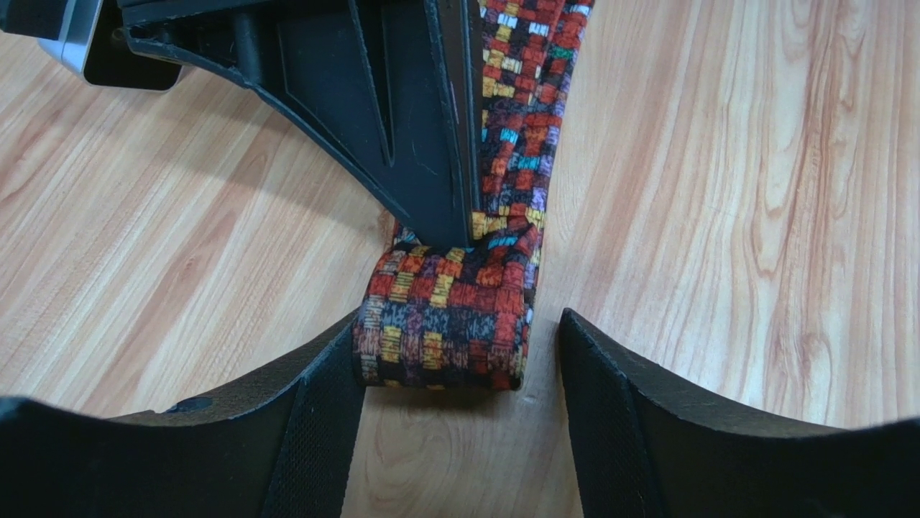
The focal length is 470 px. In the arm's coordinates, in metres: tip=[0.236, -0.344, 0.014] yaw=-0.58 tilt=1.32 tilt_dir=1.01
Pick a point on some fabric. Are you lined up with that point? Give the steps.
Fabric: at (445, 314)
Where the gripper would land if lowered straight down: (464, 322)
Gap right in the picture ≈ -0.003 m
Gap up in the picture ≈ -0.007 m
Picture right, in the arm's axes = (cos(yaw), sin(yaw)) = (cos(-0.58), sin(-0.58)) = (0.836, -0.548)
Picture up, in the arm's axes = (-sin(yaw), cos(yaw)) = (0.548, 0.836)
Move = gap right × picture right + gap up × picture up = -0.003 × (0.836, -0.548) + (-0.007) × (0.548, 0.836) = (-0.006, -0.004) m
New position = tip + move = (0.236, -0.344) + (-0.006, -0.004) = (0.230, -0.348) m
Length of the move = √((-0.006)² + (-0.004)²) = 0.007 m
Lined up (within 0.02 m)? 0.007 < 0.02, so yes
